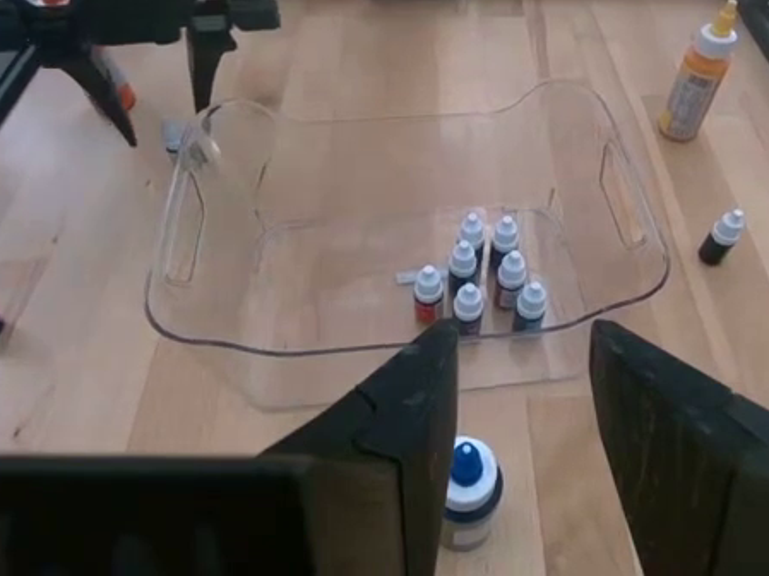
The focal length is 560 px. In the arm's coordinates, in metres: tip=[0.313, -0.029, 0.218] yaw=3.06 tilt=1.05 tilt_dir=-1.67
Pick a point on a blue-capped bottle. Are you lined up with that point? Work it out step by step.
Blue-capped bottle: at (468, 491)
Going straight down, the gripper lands: below the image
Gap right in the image ~ -0.005 m
Gap up in the image ~ 0.021 m
Image right, in the arm's axes = (cos(yaw), sin(yaw)) = (cos(3.06), sin(3.06)) = (-0.997, 0.082)
Image up, in the arm's axes = (-sin(yaw), cos(yaw)) = (-0.082, -0.997)
Move = gap right * image right + gap up * image up = -0.005 * (-0.997, 0.082) + 0.021 * (-0.082, -0.997) = (0.003, -0.021) m
New position = tip + move = (0.313, -0.029) + (0.003, -0.021) = (0.316, -0.050) m
Length of the move = sqrt(0.003**2 + (-0.021)**2) = 0.021 m
Lined up (within 0.02 m)? 0.021 >= 0.02, so no
